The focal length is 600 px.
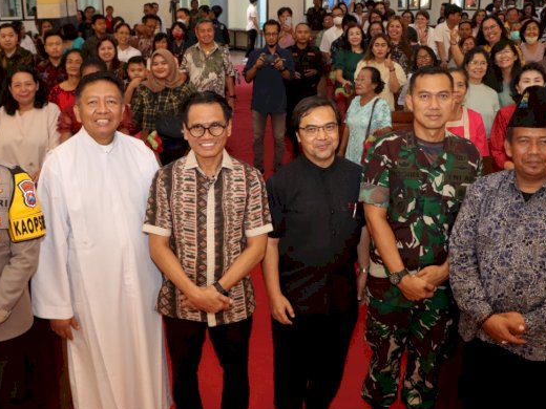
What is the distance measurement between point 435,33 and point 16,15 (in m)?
11.9

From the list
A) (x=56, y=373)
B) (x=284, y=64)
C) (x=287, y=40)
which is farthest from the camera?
(x=287, y=40)

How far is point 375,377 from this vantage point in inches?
104

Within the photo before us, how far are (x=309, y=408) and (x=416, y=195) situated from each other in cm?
116

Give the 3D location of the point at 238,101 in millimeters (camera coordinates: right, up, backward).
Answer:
(-609, 1839, -10652)

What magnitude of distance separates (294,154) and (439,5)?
47.3 feet

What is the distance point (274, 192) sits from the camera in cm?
247

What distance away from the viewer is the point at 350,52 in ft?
20.5

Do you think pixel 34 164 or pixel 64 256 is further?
pixel 34 164

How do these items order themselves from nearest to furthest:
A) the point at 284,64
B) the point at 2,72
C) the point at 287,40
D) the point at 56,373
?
1. the point at 56,373
2. the point at 2,72
3. the point at 284,64
4. the point at 287,40

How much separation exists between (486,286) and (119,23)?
634cm

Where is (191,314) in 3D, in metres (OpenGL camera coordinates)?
(-0.32, -0.43, -2.38)

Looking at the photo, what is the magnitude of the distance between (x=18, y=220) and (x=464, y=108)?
8.76ft

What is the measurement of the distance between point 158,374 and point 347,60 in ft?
14.3

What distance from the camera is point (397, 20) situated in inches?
263

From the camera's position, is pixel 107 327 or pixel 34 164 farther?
pixel 34 164

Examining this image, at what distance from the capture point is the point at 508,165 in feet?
11.1

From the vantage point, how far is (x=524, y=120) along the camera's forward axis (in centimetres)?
219

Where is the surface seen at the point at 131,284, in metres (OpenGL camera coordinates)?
(-0.58, -0.33, -2.47)

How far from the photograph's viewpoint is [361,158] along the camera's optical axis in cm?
395

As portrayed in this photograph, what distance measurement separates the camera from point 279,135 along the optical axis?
20.4 feet

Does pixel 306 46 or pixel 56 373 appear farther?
pixel 306 46

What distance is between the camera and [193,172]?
7.68ft
